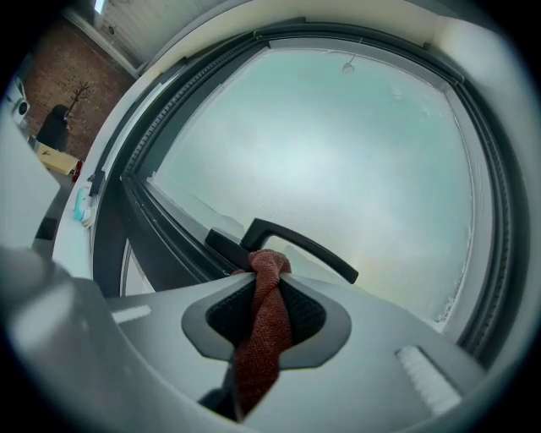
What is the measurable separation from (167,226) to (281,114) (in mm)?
278

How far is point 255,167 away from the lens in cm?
20.4

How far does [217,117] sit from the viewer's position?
0.897 ft

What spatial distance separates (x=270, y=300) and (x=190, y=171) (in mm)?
289

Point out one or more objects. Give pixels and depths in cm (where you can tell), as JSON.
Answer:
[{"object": "glass", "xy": [338, 152]}, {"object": "red cloth", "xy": [264, 326], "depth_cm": 7.6}, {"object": "handle", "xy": [311, 244], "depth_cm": 11.9}]

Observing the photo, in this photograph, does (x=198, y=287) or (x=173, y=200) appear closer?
(x=198, y=287)

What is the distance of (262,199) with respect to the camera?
189mm

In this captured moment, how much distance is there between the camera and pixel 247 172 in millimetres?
207

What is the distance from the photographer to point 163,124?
25.5 cm

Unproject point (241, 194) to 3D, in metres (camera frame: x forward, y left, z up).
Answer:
(0.201, 0.047, 0.029)

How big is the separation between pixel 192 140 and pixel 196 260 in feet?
1.019

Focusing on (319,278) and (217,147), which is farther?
(217,147)

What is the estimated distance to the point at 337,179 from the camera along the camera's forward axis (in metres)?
0.166

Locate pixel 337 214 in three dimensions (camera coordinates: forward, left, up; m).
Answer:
(0.158, -0.089, -0.003)

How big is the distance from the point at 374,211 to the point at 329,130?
0.149m

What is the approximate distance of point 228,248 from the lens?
142mm

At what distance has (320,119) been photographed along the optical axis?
194 millimetres

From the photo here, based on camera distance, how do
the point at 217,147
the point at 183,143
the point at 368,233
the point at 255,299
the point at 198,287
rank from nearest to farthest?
the point at 198,287 < the point at 255,299 < the point at 368,233 < the point at 217,147 < the point at 183,143
